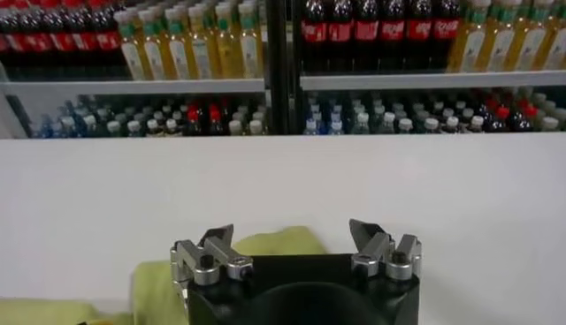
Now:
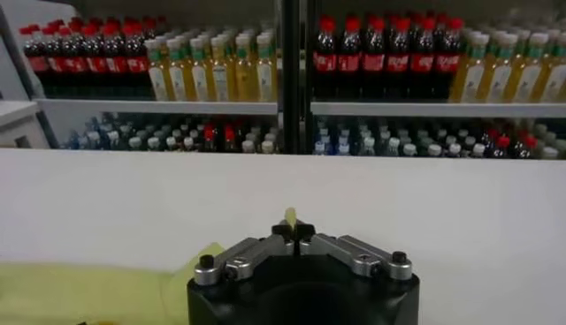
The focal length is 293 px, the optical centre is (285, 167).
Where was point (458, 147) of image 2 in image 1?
[455, 119]
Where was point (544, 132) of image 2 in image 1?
[543, 101]
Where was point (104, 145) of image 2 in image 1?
[81, 131]
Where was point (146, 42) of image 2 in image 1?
[116, 15]
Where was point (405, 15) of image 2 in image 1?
out of view
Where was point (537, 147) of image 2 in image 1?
[537, 117]
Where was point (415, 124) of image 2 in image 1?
[410, 96]
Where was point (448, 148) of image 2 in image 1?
[446, 122]
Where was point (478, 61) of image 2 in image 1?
[479, 26]
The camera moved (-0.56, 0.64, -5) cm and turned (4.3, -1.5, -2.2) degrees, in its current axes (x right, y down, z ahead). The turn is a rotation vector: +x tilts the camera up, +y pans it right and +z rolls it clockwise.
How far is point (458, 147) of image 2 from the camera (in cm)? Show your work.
Match in image 1: (455, 119)
Lens distortion: small
Without the rotation = (455, 119) rotated by (-4.3, 1.5, 2.2) degrees = (465, 147)
Disparity in x = 465 - 458 = 7 px, too small to triangulate
Depth ≈ 97.1 cm
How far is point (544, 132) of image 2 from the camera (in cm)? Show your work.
Match in image 1: (543, 101)
Lens distortion: small
Without the rotation = (543, 101) rotated by (-4.3, 1.5, 2.2) degrees = (555, 133)
Disparity in x = 555 - 544 = 11 px
Pixels from centre = 555 - 285 = 270 px
Depth = (focal length · move right - pixels from centre · move ahead) / disparity = (293 · (-0.56) - 270 · (-5)) / 11 = (-164.08 - (-1350)) / 11 = 1185.92 / 11 = 107.8 cm
